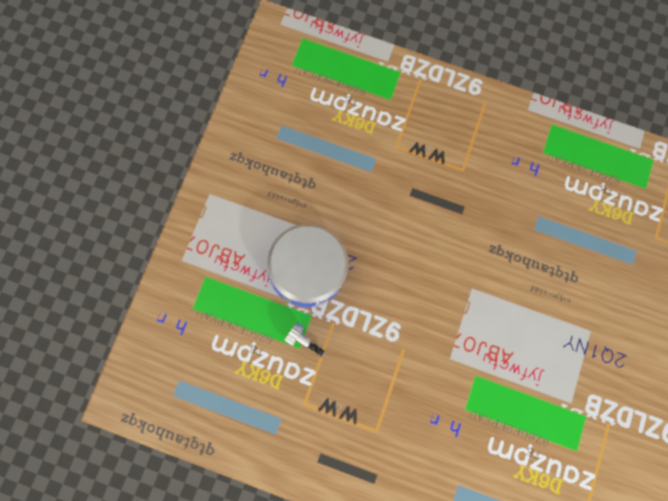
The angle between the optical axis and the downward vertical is 16°.
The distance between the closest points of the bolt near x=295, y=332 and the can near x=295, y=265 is 0.02 metres.
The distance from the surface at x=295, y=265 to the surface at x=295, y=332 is 0.07 metres.
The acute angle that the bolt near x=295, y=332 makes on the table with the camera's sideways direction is 33°.
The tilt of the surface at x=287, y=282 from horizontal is 2°.
